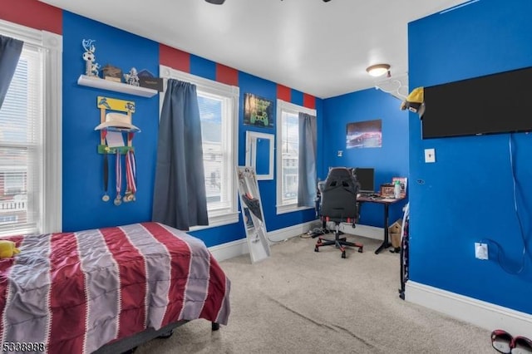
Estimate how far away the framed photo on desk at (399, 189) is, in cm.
410.7
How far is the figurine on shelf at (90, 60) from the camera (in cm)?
238.3
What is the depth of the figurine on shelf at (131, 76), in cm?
261.7
